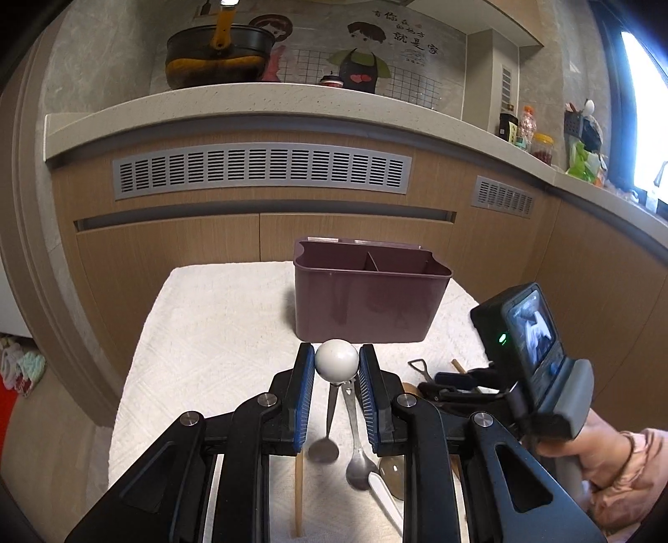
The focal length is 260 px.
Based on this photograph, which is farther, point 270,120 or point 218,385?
point 270,120

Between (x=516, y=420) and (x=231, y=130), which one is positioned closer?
(x=516, y=420)

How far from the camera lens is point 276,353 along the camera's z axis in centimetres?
29.0

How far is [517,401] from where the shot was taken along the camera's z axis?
0.408 feet

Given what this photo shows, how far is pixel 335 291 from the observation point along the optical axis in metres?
0.276

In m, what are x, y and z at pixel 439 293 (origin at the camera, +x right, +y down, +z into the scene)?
(0.127, 0.013, 0.293)

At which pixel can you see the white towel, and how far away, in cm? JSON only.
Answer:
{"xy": [217, 326], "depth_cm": 31.3}

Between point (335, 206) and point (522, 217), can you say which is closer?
point (335, 206)

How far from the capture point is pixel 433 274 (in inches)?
12.82

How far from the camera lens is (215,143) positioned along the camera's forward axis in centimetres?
35.8

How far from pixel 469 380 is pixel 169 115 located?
1.828ft

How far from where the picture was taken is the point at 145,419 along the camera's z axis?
0.576ft

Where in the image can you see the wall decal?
[400, 31]

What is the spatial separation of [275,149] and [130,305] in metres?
0.469

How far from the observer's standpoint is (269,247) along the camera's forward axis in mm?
486

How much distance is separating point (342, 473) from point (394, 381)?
0.147m

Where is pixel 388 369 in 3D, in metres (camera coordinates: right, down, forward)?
(0.062, 0.102, 0.286)

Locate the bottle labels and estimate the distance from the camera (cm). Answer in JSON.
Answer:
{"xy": [511, 127], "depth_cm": 71.7}

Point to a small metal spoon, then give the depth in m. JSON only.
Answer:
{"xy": [324, 451], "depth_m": 0.192}

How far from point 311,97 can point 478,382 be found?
45.8cm

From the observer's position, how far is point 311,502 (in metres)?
0.148
